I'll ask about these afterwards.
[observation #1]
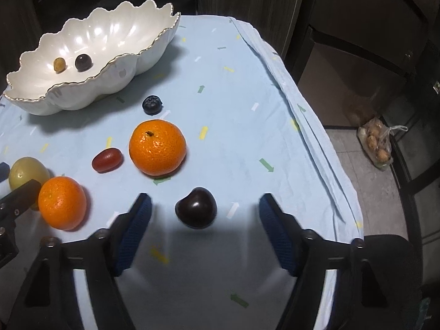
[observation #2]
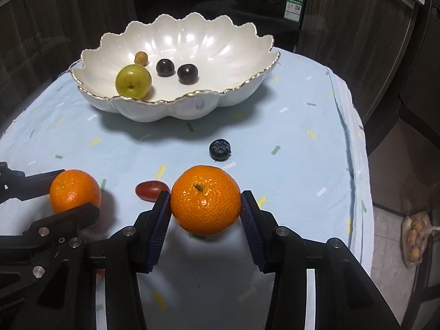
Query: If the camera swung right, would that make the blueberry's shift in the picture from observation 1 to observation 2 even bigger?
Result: No.
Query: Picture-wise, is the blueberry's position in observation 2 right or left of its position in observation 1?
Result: Right.
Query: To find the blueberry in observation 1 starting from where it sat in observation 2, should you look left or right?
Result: Left.
